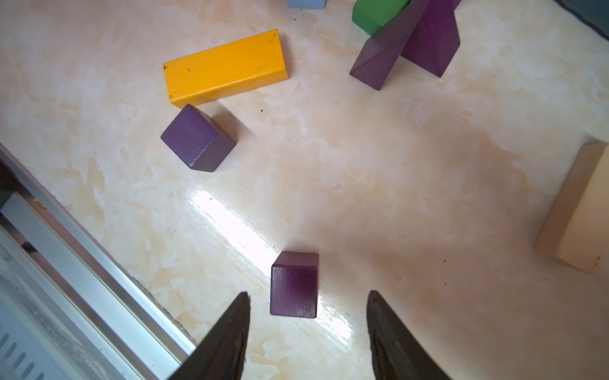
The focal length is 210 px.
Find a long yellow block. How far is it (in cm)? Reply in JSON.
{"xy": [244, 65], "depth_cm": 15.5}
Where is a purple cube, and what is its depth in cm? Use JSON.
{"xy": [295, 267], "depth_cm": 13.3}
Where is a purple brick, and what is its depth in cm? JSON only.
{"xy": [432, 45], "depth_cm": 13.9}
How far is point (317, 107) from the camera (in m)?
0.165
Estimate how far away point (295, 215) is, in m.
0.163
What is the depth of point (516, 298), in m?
0.148
